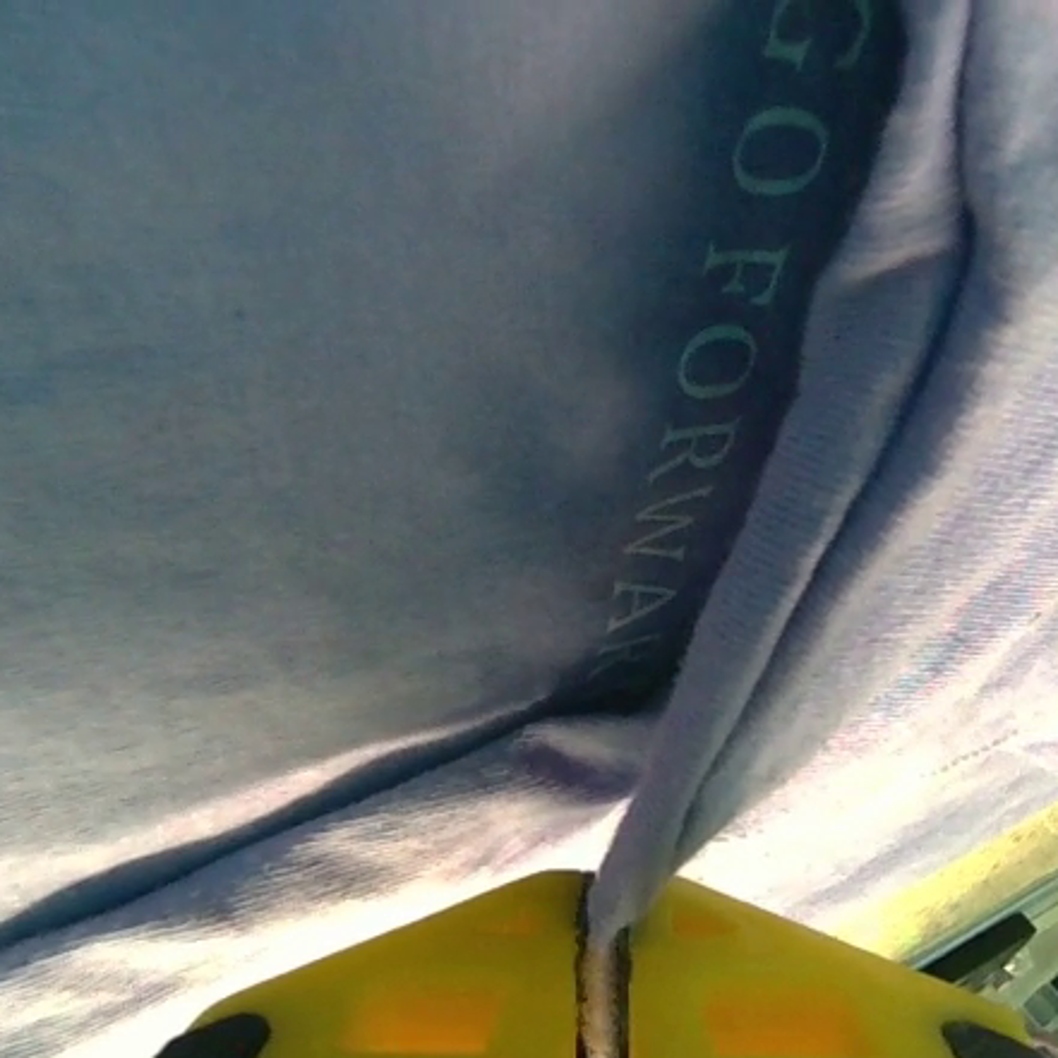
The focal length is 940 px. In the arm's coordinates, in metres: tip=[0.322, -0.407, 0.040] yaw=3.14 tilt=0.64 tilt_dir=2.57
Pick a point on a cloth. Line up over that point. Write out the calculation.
Cloth: at (289, 490)
Spot straight below the gripper: (512, 776)
Gap right in the picture ≈ -0.013 m
Gap up in the picture ≈ 0.045 m
Picture right, in the arm's axes = (cos(yaw), sin(yaw)) = (cos(3.14), sin(3.14)) = (-1.000, 0.002)
Picture up, in the arm's axes = (-sin(yaw), cos(yaw)) = (-0.002, -1.000)
Move = gap right × picture right + gap up × picture up = -0.013 × (-1.000, 0.002) + 0.045 × (-0.002, -1.000) = (0.013, -0.045) m
Target = tip + move = (0.322, -0.407) + (0.013, -0.045) = (0.335, -0.452) m
Distance to move = √(0.013² + (-0.045)²) = 0.047 m
Lined up already (within 0.02 m)? 0.047 ≥ 0.02, so no
